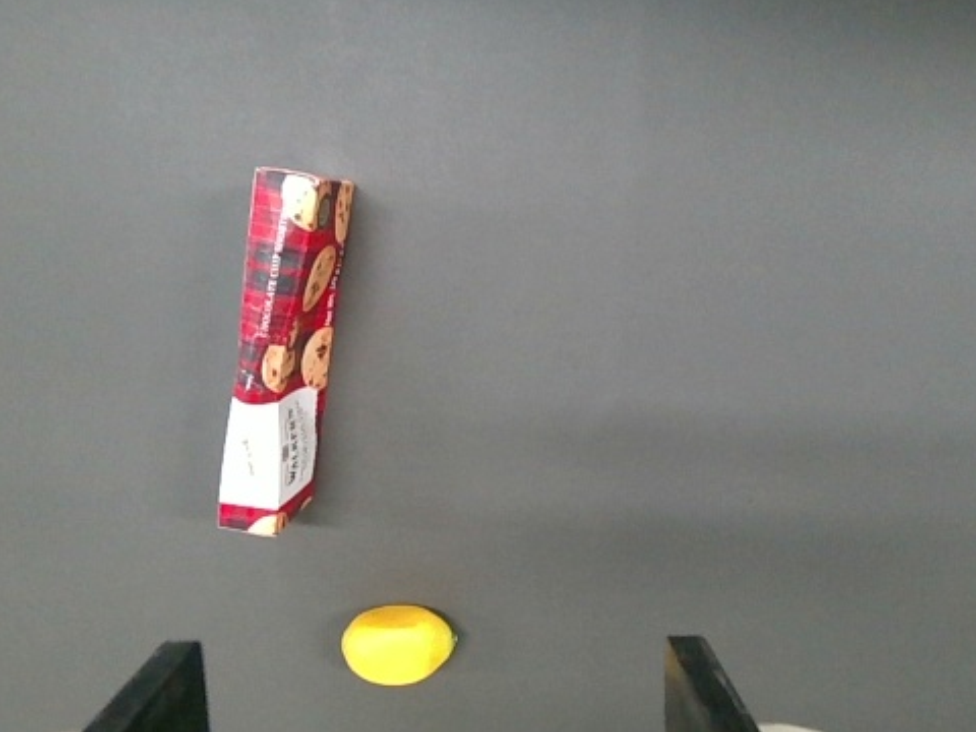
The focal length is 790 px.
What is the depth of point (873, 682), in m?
0.627
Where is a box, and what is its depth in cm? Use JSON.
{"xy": [299, 224], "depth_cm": 46.6}
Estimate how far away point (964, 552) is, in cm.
60.3
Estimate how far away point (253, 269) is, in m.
0.471
